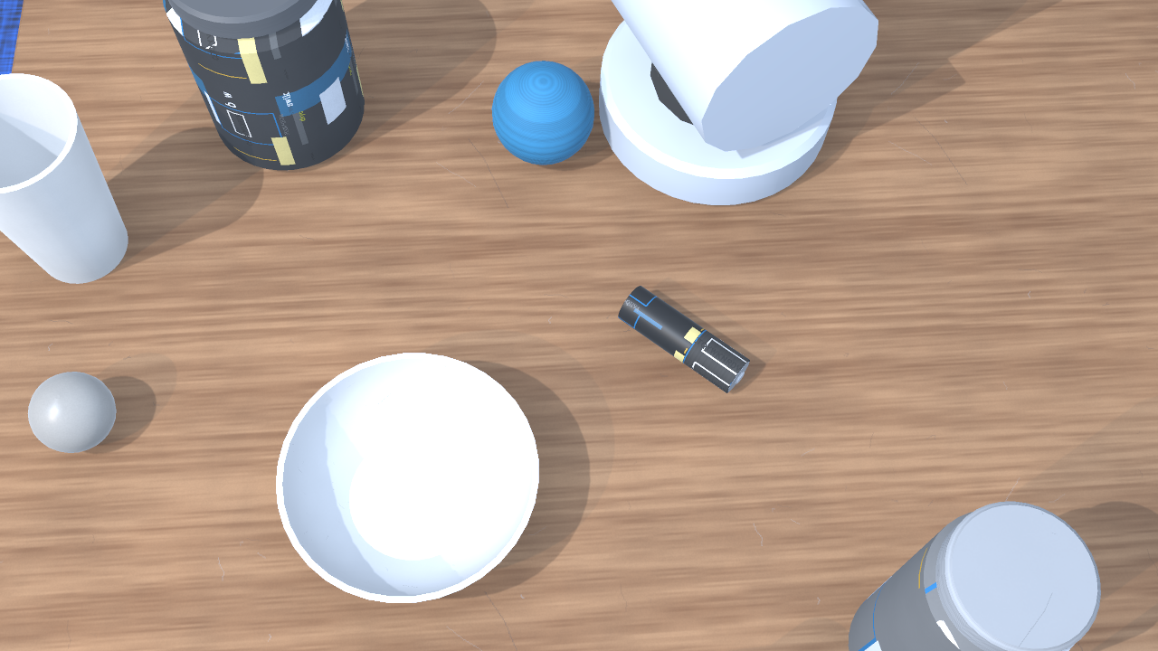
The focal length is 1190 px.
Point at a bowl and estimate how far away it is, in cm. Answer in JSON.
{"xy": [407, 477], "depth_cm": 58.9}
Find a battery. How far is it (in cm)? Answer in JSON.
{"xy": [683, 339], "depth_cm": 60.8}
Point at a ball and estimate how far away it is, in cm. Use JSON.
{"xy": [71, 411], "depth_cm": 56.4}
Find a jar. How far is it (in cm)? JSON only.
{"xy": [986, 588], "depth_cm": 42.4}
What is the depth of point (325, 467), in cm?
58.0
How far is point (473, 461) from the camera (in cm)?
59.3
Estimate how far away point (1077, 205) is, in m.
0.672
